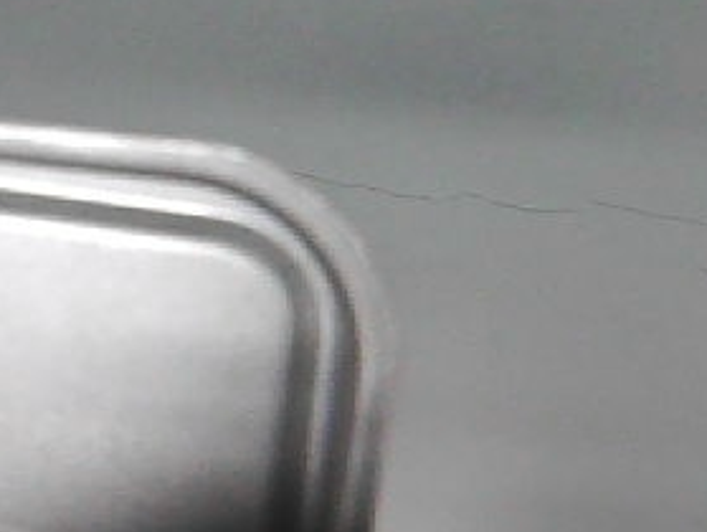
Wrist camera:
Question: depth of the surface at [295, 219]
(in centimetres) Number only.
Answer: 11.8

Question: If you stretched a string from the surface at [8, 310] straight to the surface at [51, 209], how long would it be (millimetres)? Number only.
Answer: 12

